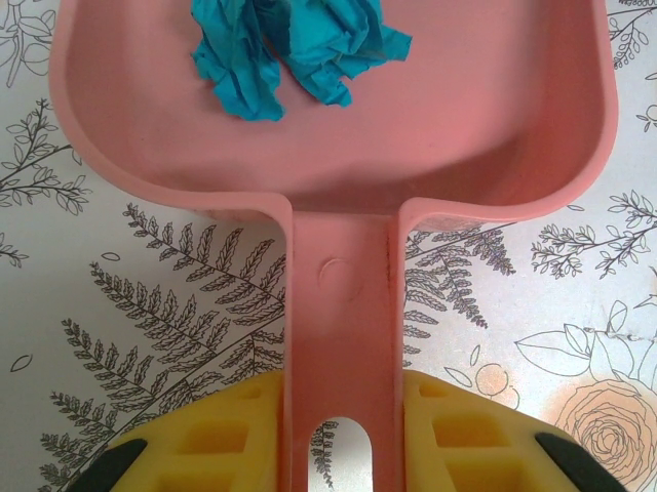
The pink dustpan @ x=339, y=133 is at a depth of 4.9 inches.
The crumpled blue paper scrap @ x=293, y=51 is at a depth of 4.0 inches.
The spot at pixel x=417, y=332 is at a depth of 4.9 inches.
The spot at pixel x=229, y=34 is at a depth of 4.3 inches.
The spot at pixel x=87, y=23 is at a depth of 3.9 inches.
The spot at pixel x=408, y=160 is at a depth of 4.9 inches.
